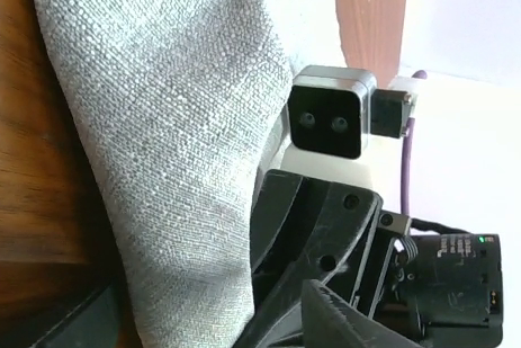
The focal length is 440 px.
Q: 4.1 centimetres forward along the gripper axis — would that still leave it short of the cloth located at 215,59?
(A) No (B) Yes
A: (A) No
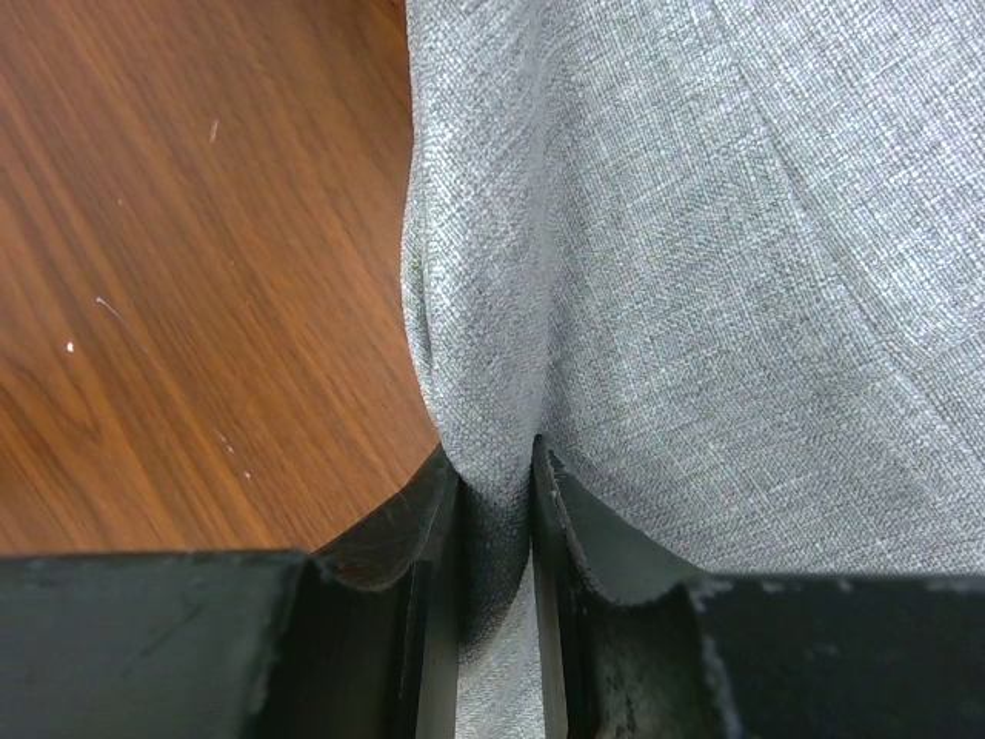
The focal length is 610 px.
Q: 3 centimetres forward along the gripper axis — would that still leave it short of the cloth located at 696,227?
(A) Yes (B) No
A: (B) No
